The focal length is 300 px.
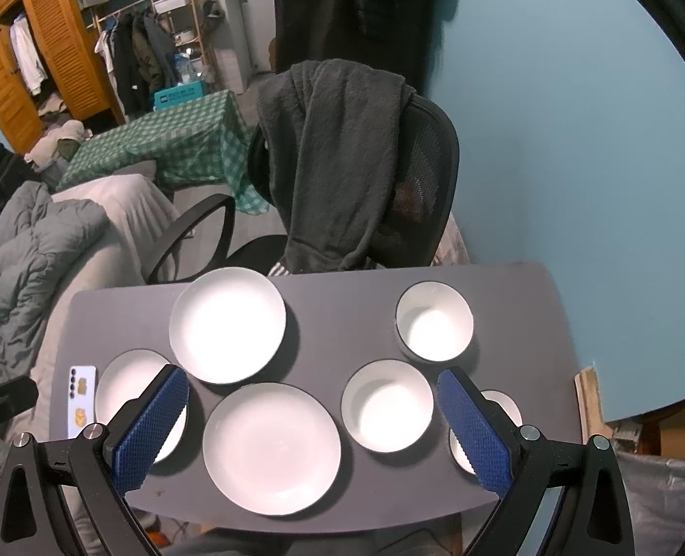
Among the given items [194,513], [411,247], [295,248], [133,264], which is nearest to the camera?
[194,513]

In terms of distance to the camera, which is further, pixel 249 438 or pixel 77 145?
pixel 77 145

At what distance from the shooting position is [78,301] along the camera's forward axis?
1.325 ft

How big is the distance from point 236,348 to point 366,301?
19.5 centimetres

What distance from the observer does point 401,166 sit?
18.56 inches

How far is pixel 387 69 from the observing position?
794 millimetres

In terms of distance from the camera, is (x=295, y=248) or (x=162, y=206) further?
(x=162, y=206)

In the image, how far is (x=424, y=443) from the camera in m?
0.333

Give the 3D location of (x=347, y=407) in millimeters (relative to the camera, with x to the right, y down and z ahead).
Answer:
(7, 149, 322)

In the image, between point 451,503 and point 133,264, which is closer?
point 451,503

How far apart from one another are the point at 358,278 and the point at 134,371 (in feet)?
1.213

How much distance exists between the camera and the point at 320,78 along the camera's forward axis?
415 mm

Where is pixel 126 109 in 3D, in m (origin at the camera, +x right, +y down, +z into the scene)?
(-1.437, -1.187, 1.390)

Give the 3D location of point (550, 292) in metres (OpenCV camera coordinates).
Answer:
(0.383, 0.023, 0.449)

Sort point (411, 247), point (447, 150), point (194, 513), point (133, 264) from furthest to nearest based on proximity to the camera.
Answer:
point (133, 264), point (411, 247), point (447, 150), point (194, 513)

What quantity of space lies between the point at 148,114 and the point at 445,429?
6.540 feet

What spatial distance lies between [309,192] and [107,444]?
572mm

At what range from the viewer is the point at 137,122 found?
4.179ft

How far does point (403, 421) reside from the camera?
33.5cm

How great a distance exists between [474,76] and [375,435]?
79.3 cm

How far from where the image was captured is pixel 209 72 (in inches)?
58.00

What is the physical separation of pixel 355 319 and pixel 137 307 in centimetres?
35.9

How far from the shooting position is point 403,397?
1.147 feet
